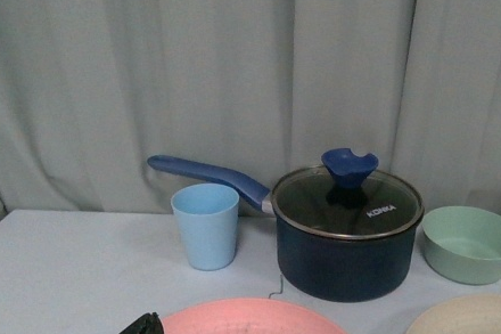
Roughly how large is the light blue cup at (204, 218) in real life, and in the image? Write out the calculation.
Real size: about 10.3 cm
Edge pixels: (204, 184), (204, 269)
Size in pixels = 269 - 184 = 85 px
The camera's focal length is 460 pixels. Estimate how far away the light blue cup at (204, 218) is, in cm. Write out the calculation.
Depth = focal length * real size / size in pixels = 460 * 10.3 / 85 = 55.7 cm
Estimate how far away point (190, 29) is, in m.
0.485
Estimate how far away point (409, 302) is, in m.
0.505
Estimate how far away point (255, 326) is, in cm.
45.3
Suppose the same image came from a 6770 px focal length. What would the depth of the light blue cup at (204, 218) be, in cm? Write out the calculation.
Depth = focal length * real size / size in pixels = 6770 * 10.3 / 85 = 820.4 cm
